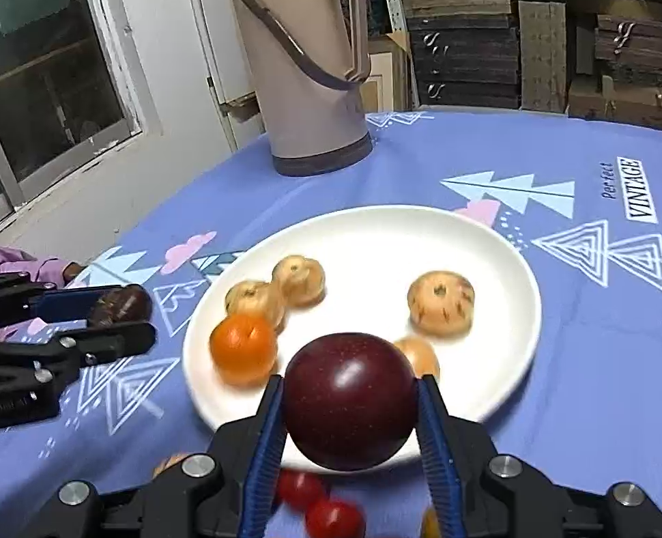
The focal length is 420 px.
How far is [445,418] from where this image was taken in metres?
0.093

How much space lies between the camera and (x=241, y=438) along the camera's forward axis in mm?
88

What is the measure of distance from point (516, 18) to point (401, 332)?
52.34 inches

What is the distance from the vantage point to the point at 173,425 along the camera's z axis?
27.7 cm

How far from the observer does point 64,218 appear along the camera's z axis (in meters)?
1.173

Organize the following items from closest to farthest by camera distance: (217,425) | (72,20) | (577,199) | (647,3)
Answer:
(217,425), (577,199), (647,3), (72,20)

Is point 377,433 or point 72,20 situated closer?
point 377,433

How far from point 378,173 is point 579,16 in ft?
4.154

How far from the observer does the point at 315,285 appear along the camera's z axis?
1.086ft

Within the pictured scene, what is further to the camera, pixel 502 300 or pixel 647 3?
pixel 647 3

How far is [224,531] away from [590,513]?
0.229 feet

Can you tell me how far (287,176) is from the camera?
61.9cm

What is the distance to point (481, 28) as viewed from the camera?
1180 millimetres

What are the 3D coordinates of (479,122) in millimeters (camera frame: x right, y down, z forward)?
(239, -240, 624)

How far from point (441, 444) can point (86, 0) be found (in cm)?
171.8

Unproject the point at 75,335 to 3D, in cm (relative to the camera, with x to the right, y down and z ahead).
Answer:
(-11.7, 2.9, 16.5)

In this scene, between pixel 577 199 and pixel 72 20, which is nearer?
pixel 577 199

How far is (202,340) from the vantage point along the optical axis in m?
0.307

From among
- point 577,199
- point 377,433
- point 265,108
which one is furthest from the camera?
point 265,108

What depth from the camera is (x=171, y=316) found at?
0.389 meters

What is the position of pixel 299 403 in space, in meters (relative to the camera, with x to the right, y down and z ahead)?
(-0.009, 0.035, 0.107)

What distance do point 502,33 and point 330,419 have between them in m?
1.452

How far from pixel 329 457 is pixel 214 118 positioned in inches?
66.65
